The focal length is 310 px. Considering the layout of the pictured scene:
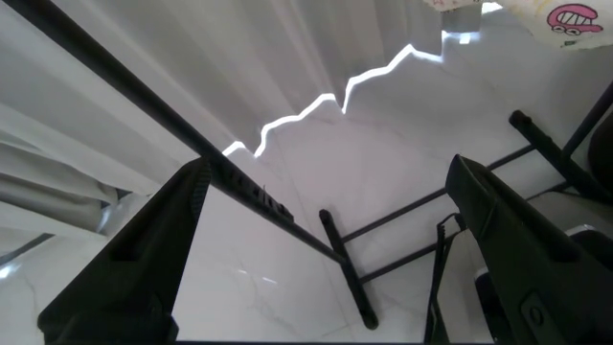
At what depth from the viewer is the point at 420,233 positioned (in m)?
0.983

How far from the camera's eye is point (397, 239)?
1000 millimetres

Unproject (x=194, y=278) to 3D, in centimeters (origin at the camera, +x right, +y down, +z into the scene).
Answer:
(-41.7, 39.4, 119.3)

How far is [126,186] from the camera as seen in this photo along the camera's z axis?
129.2 centimetres

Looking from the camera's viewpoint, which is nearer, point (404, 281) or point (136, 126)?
point (404, 281)

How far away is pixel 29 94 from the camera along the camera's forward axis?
34.36 inches

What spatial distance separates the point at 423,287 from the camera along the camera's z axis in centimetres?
92.2

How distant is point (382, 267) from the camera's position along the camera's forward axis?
980 mm

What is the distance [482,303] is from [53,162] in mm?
1431

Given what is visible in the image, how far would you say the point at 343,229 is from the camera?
42.43 inches

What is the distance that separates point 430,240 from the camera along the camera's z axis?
0.965 meters

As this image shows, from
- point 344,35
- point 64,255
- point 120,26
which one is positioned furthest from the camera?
point 64,255

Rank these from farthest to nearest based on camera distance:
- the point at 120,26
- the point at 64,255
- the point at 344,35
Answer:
1. the point at 64,255
2. the point at 344,35
3. the point at 120,26

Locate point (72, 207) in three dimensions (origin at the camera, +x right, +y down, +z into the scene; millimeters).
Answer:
(-986, 134, 1314)

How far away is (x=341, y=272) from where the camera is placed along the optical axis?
1020mm

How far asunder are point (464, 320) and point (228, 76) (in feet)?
3.237

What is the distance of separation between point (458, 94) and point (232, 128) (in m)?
0.866

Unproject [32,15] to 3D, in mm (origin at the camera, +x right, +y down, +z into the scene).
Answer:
(-180, -107, 205)

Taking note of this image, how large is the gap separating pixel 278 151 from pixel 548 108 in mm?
966

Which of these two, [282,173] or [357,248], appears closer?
[357,248]

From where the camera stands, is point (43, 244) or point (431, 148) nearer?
point (431, 148)

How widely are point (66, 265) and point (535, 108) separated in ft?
6.657

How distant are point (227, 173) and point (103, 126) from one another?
2.912 feet
